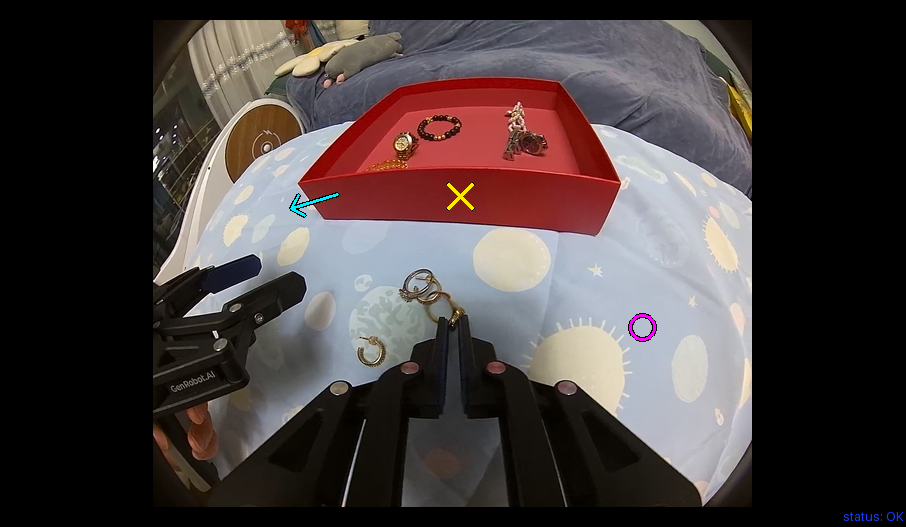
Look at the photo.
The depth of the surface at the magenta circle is 4.1 inches.
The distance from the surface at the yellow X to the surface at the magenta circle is 5.7 inches.
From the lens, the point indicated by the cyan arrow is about 8.9 inches away.
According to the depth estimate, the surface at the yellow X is 5.6 inches from the camera.
